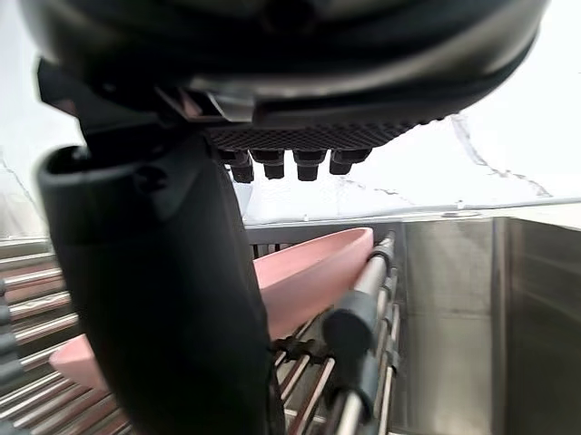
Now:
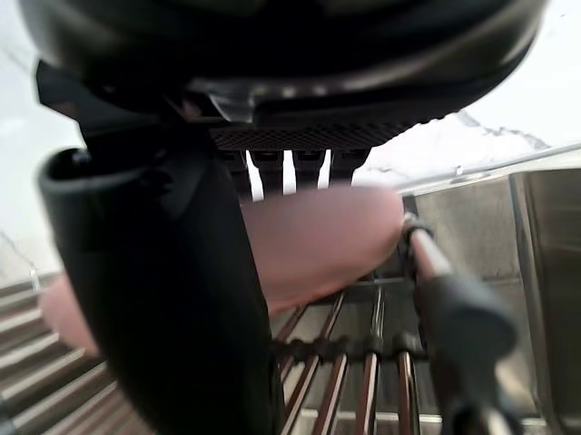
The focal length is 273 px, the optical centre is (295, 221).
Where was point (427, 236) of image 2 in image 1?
[382, 261]
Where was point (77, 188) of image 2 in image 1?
on the gripper
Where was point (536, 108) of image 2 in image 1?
[545, 157]
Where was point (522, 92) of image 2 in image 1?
[533, 140]
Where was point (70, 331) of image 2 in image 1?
hidden
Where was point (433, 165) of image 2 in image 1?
[437, 196]
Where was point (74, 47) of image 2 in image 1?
on the gripper
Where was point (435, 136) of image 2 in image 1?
[443, 168]
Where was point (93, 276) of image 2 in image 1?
on the gripper
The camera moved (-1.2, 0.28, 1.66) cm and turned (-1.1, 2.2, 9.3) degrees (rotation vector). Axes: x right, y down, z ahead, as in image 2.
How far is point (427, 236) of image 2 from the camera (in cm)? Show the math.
Same point in image 1: (382, 261)
Lens distortion: small
Without the rotation = (382, 261) rotated by (1.1, -2.2, -9.3) degrees = (375, 242)
Parallax in x = 375 - 427 = -52 px
Pixels from centre = 375 - 295 = 80 px
Depth = (focal length · move right - pixels from centre · move ahead) / parallax = (273 · (-1.2) - 80 · 1.66) / (-52) = (-327.6 - 132.8) / (-52) = -460.4 / (-52) = 8.9 cm
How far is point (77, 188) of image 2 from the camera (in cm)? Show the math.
Same point in image 1: it moves with the camera, so can't triangulate
Depth ≈ 3.9 cm
